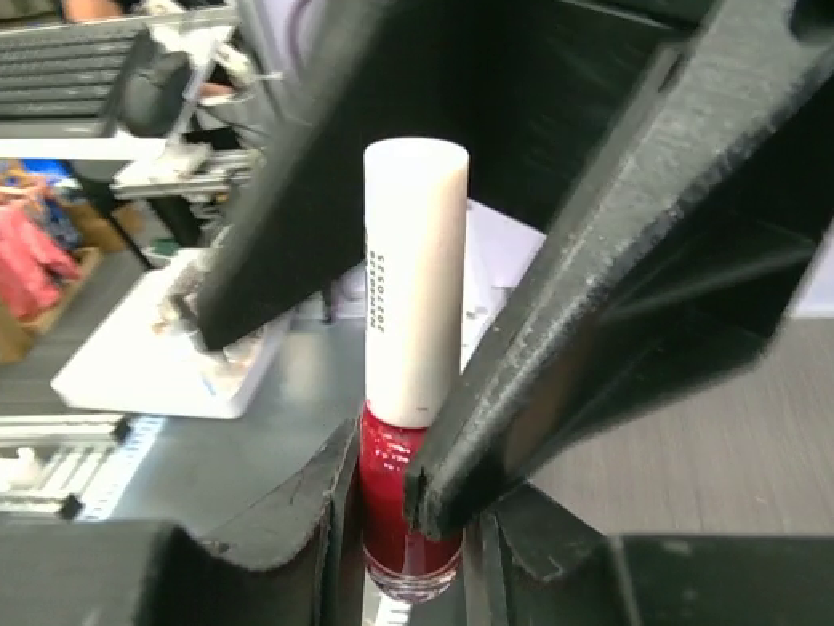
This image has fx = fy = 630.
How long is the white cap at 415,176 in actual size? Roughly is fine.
Roughly 4 cm.

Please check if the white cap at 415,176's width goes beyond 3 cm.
No.

